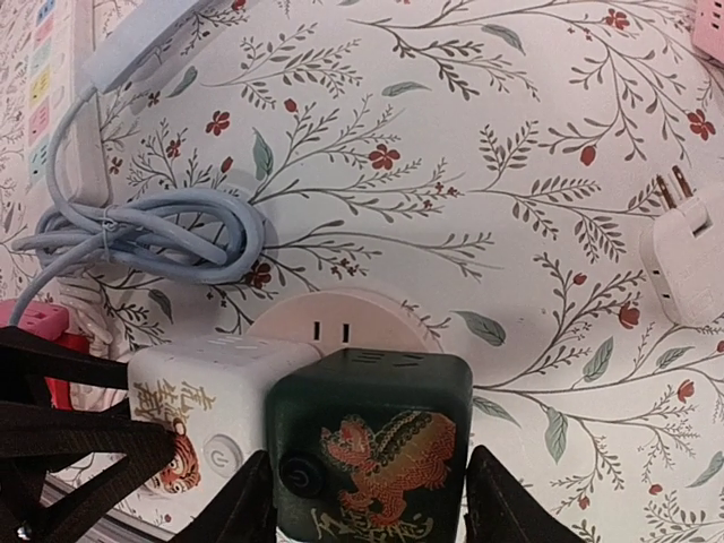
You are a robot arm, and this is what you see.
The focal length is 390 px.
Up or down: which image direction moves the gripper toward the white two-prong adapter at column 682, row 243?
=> up
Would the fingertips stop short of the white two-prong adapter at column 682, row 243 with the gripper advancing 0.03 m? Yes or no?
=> yes
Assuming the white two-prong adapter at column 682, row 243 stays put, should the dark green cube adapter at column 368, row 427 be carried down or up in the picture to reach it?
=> up
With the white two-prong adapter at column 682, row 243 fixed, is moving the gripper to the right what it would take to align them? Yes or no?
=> yes
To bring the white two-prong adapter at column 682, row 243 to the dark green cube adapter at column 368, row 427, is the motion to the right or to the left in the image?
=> left
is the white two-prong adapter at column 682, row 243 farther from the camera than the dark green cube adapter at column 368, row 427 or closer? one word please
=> farther
